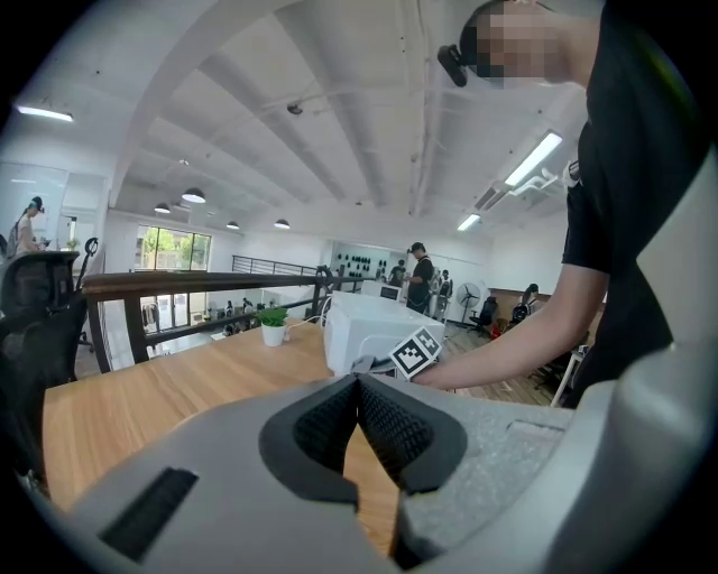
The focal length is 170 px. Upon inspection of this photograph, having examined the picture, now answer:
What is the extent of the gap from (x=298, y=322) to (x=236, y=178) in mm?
5626

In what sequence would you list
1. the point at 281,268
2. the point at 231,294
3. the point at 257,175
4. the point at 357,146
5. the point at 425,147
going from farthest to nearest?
1. the point at 281,268
2. the point at 231,294
3. the point at 257,175
4. the point at 357,146
5. the point at 425,147

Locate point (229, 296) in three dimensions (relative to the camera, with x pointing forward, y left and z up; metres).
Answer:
(4.786, 4.186, -0.254)

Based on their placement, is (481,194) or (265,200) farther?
(265,200)

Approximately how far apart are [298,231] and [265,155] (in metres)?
2.891

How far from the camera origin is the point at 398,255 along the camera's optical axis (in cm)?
527.9

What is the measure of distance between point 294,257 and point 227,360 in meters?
5.910

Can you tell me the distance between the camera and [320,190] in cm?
501.9

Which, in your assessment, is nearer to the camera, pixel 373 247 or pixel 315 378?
pixel 315 378

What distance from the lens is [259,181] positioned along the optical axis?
13.969 ft

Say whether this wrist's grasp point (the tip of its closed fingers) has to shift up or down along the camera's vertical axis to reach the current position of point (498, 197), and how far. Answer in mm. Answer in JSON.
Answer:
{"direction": "up", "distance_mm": 1590}

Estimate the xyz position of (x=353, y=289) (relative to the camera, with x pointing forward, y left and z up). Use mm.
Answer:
(3018, 67, -19)

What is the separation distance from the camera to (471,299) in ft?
15.050

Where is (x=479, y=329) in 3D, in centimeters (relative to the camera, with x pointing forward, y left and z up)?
(426.0, -354.2, -117.4)

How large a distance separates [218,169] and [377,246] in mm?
5256

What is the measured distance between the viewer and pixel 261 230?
6110 millimetres

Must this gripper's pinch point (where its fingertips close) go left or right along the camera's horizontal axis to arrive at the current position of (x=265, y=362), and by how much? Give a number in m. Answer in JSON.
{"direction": "left", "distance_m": 0.344}

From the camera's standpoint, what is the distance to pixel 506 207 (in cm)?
270.1

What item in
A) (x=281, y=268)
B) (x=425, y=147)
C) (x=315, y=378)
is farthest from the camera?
(x=281, y=268)

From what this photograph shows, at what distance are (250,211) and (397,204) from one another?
5850mm

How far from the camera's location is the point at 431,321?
515mm

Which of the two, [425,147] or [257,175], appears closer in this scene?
[425,147]

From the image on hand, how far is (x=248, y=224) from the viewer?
608.5 cm

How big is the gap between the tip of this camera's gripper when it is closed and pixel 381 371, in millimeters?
272

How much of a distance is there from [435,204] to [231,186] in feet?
20.329

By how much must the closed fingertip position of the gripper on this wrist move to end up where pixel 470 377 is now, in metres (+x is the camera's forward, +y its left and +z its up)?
(0.138, -0.191, -0.103)

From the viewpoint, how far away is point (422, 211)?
496.0 centimetres
